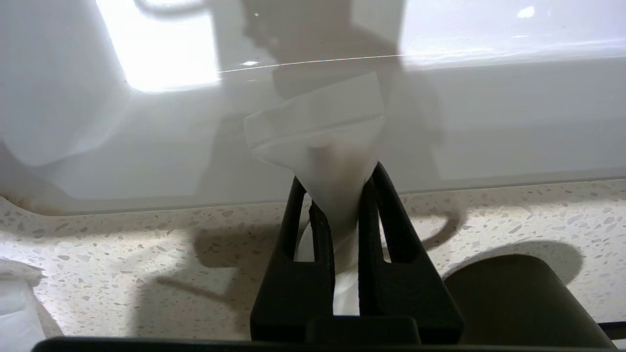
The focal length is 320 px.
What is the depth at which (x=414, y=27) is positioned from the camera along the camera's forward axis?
7.93 inches

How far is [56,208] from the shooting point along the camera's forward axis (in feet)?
0.473

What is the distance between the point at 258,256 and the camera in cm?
14.4

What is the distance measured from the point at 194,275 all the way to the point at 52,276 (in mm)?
63

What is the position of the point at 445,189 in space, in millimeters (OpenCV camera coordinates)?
(62, 4, 147)

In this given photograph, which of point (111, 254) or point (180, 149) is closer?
point (111, 254)

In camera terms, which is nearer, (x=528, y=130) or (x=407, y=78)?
(x=528, y=130)

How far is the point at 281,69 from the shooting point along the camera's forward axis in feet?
0.686

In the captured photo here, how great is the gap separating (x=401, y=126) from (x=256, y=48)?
0.104 meters

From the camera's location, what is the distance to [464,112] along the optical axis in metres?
0.182

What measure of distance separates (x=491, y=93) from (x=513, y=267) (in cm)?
10.4

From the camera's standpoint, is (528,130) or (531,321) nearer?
(531,321)

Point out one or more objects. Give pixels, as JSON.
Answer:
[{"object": "packet", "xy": [318, 126]}]

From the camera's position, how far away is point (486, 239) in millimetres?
146

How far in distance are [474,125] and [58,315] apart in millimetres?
246

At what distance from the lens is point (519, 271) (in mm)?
148

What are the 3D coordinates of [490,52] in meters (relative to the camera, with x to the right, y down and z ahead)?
(0.120, -0.086, 0.212)

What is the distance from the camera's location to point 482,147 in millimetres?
165
